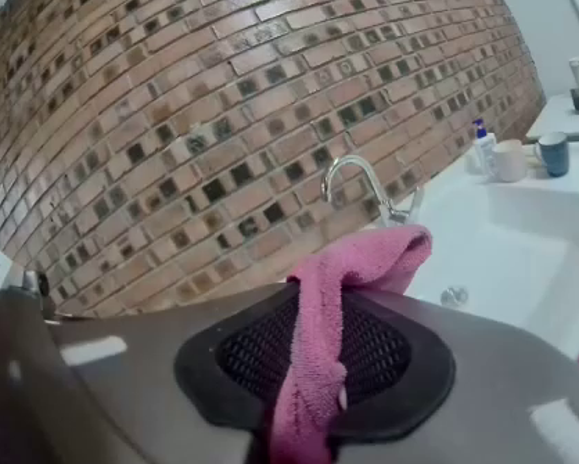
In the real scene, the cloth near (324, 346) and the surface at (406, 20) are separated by 32.8 in, point to point.
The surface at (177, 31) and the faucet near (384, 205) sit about 27.3 in from each other.
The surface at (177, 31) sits 14.0 in from the camera.
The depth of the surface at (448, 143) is 20.3 in.
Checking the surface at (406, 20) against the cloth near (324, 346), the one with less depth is the cloth near (324, 346).
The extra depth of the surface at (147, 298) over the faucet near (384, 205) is 3.4 in.
